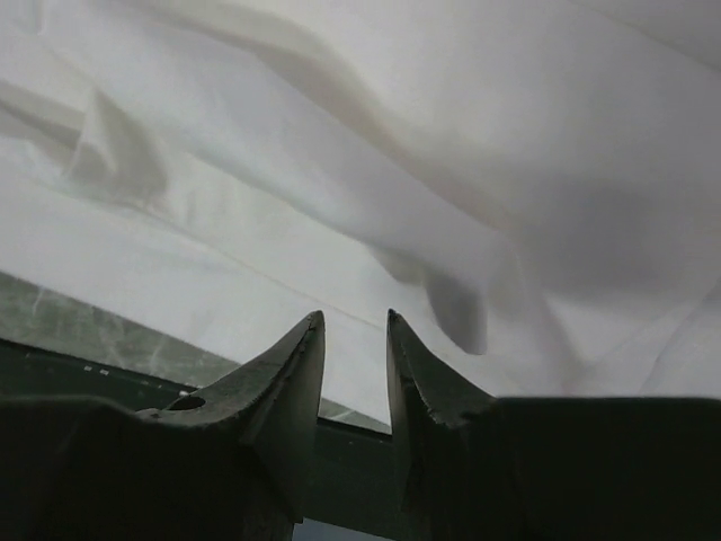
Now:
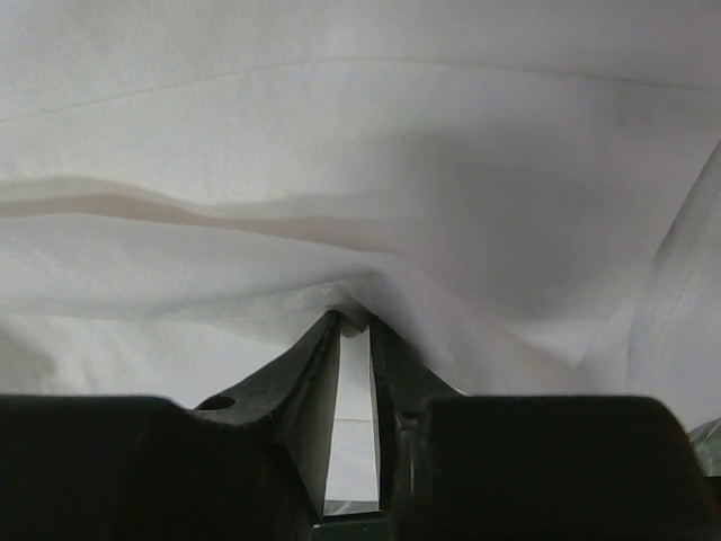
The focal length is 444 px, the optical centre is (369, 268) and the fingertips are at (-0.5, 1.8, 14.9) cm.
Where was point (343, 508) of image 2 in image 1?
[341, 415]
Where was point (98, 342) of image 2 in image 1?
[214, 182]
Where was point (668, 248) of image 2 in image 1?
out of view
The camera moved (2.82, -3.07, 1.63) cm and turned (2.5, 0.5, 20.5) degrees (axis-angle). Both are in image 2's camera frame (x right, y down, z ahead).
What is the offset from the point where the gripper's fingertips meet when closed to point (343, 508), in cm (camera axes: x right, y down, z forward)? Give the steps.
In image 1: (341, 415)
Lens distortion: small
Corrected for the turn = (341, 415) rotated by (-2.5, -0.5, -20.5) degrees = (394, 438)
Parallax in y = 438 − 508 = -70 px
Pixels from centre = 438 − 268 = 170 px
Depth = (focal length × move down − pixels from centre × move ahead) / parallax = (444 × (-3.07) − 170 × 1.63) / (-70) = (-1363.08 − 277.1) / (-70) = -1640.18 / (-70) = 23.4 cm
Right of the camera ≈ -1.4 cm
Down from the camera ≈ 12.8 cm
From the fingertips = (right, down, depth) − fingertips = (-1.4, 12.8, 23.4) − (-0.5, 1.8, 14.9) = (-0.9, 11.0, 8.5) cm
If I closed now, would that point be between the fingertips? no
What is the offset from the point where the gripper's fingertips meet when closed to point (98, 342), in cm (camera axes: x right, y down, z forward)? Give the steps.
In image 1: (214, 182)
Lens distortion: small
Corrected for the turn = (214, 182) rotated by (-2.5, -0.5, -20.5) degrees = (194, 261)
Parallax in x = 194 − 98 = 96 px
Pixels from centre = 194 − 369 = -175 px
Depth = (focal length × move right − pixels from centre × move ahead) / parallax = (444 × 2.82 − (-175) × 1.63) / 96 = (1252.08 − (-285.25)) / 96 = 1537.33 / 96 = 16.0 cm
Right of the camera = (x − centre x) × depth / focal length = (98 − 369) × 16.0 / 444 = -9.8 cm
Down from the camera = (y − centre y) × depth / focal length = (342 − 268) × 16.0 / 444 = 2.7 cm
From the fingertips = (right, down, depth) − fingertips = (-9.8, 2.7, 16.0) − (-0.5, 1.8, 14.9) = (-9.3, 0.9, 1.1) cm
If I closed now, would that point be between the fingertips? no
